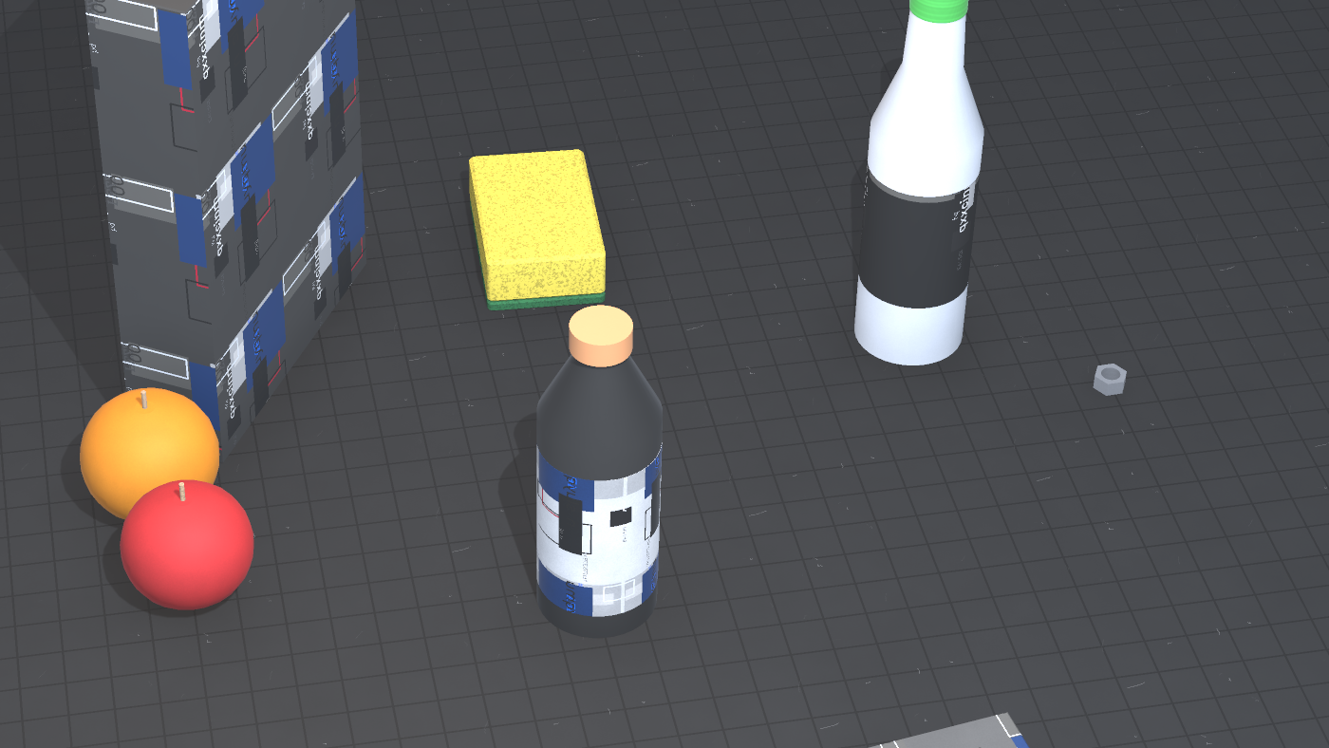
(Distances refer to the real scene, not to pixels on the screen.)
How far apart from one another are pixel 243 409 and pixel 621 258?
9.97 inches

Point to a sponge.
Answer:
(536, 230)

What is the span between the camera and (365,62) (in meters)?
2.00

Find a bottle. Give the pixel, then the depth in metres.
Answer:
[921,196], 1.716 metres

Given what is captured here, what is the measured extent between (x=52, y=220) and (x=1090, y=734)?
681mm

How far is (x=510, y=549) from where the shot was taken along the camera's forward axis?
5.474 ft

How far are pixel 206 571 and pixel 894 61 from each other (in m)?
0.63

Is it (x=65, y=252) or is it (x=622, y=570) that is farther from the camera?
(x=65, y=252)

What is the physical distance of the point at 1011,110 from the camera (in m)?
1.98

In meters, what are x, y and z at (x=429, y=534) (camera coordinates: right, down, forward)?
(-0.120, 0.083, 1.675)

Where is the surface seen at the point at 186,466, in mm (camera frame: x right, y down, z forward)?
(-240, 46, 1641)

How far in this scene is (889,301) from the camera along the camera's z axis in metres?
1.77

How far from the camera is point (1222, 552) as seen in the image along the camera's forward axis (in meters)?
1.68

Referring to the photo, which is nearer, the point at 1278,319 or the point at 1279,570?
the point at 1279,570

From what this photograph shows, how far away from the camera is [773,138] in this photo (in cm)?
195.0

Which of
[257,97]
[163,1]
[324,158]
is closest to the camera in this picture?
[163,1]

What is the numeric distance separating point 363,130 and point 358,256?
0.459 feet

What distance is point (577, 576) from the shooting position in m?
1.59

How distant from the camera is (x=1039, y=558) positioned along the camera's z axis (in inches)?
65.85
